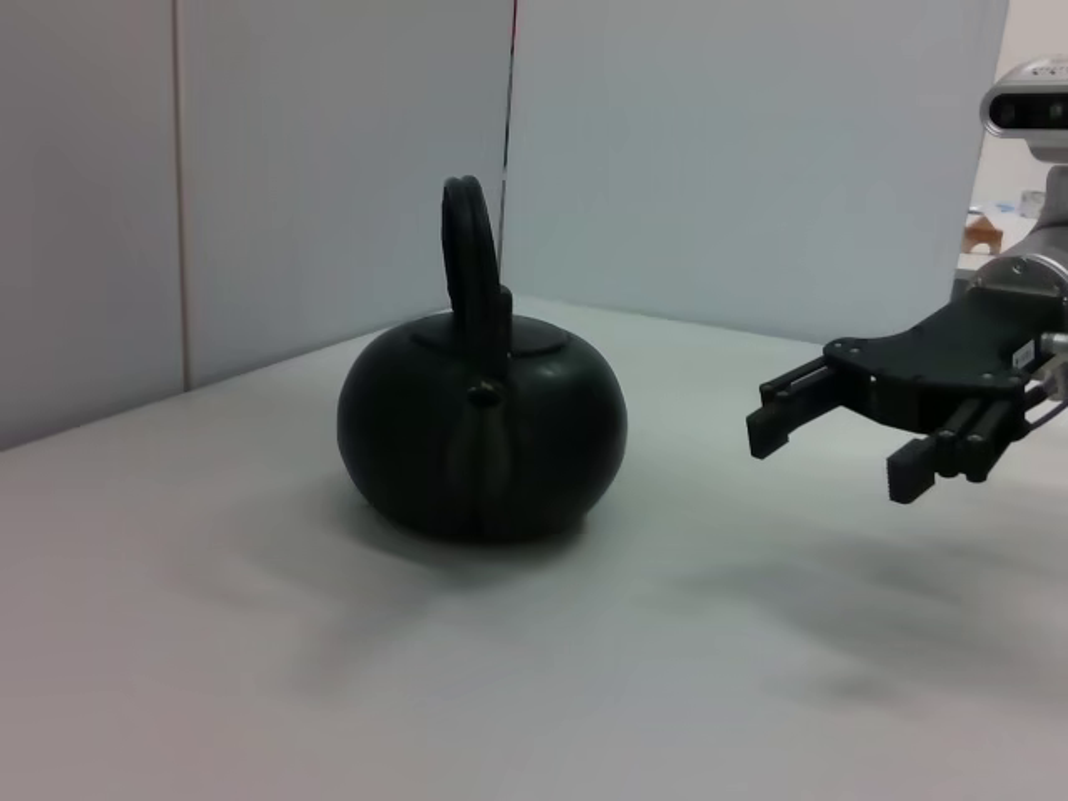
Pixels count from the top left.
**Question:** How far does the camera sit from the teapot?
**Answer:** 406 millimetres.

**Question:** Looking at this picture, how long is the handle seen at (479, 299)?
**Answer:** 84 millimetres.

**Question:** In this picture, how far from the camera is the handle seen at (479, 299)?
**Answer:** 406 millimetres.

